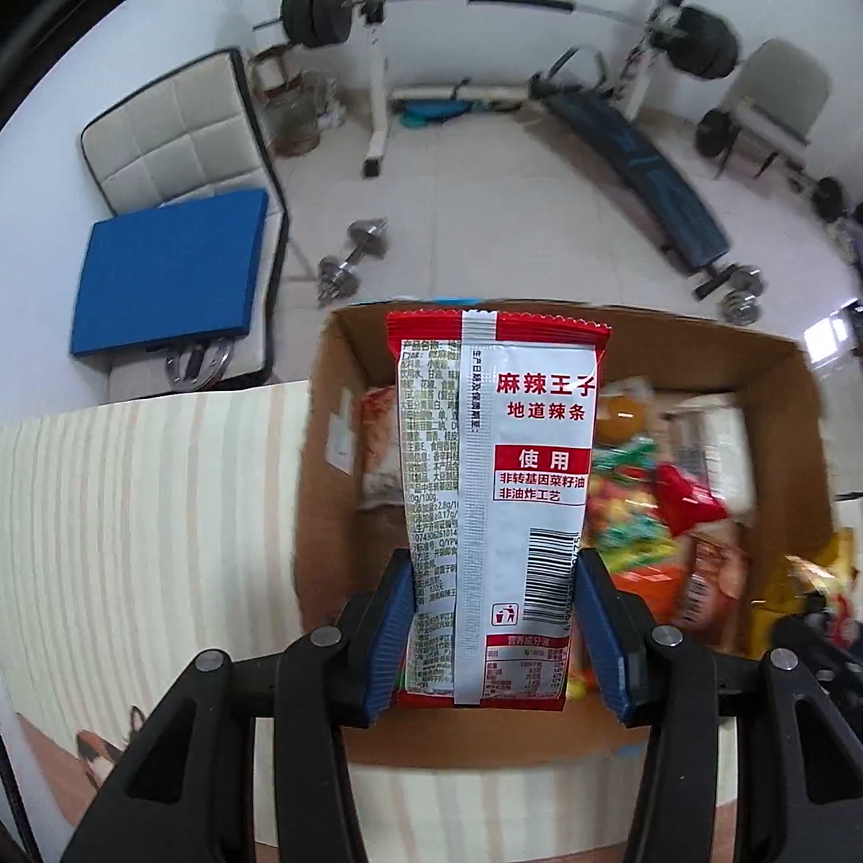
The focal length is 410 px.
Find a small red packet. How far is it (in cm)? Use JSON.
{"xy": [690, 502], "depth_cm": 25.7}
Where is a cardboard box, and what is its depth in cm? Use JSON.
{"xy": [799, 425], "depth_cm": 23.6}
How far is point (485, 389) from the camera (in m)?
0.107
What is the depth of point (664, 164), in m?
1.093
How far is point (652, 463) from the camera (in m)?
0.282
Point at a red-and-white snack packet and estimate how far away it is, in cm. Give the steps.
Position in the image: (497, 505)
Endpoints: (405, 507), (584, 512)
Size in pixels = sqrt((584 - 405)^2 + (512 - 507)^2) = 179 px
Actual size: about 5.0 cm
Distance from the camera = focal length * actual size / size in pixels = 410 * 5.0 / 179 = 11.5 cm
